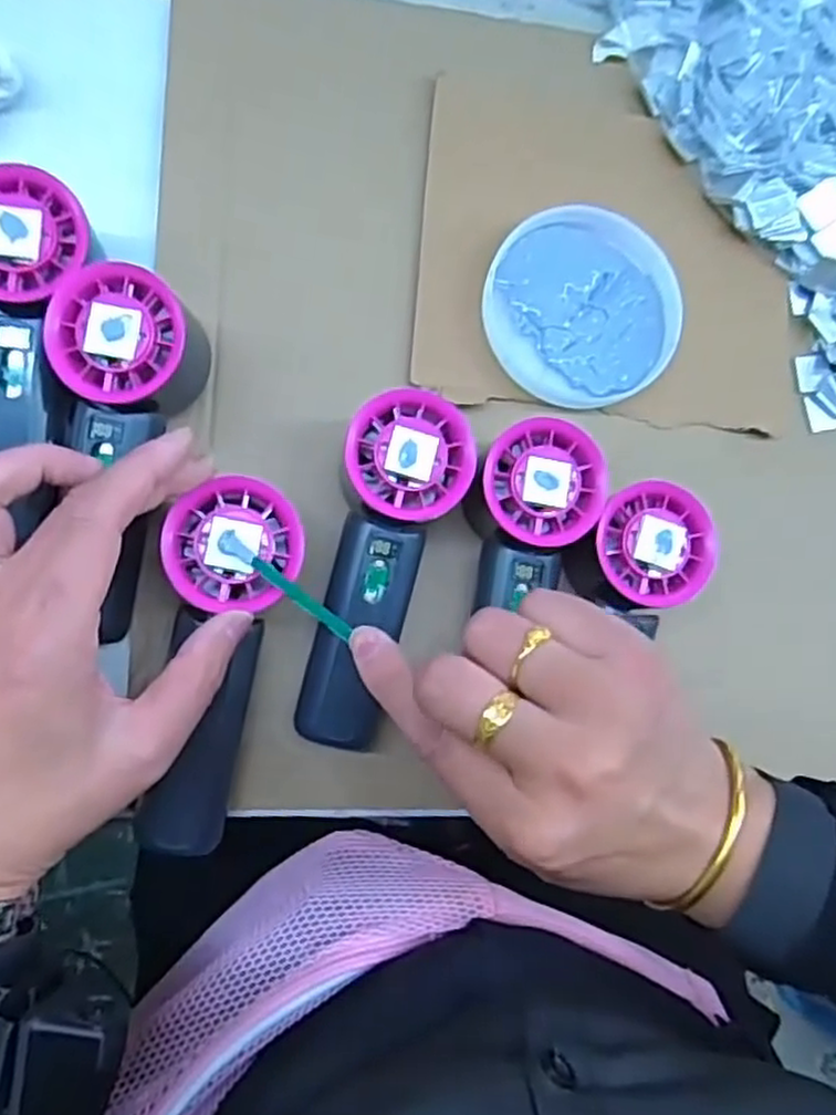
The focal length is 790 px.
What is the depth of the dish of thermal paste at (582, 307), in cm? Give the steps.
Edge pixels: (582, 205), (582, 411)
Physical size ≈ 10.5 cm
Size in pixels = 411 - 205 = 206 px
Distance = focal length × physical size / size in pixels = 790 × 10.5 / 206 = 40.3 cm
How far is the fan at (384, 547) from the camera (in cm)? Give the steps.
Edge pixels: (430, 393), (315, 743)
Physical size ≈ 16.7 cm
Size in pixels = √((430 - 315)² + (743 - 393)²) = 368 px
Distance = focal length × physical size / size in pixels = 790 × 16.7 / 368 = 35.9 cm
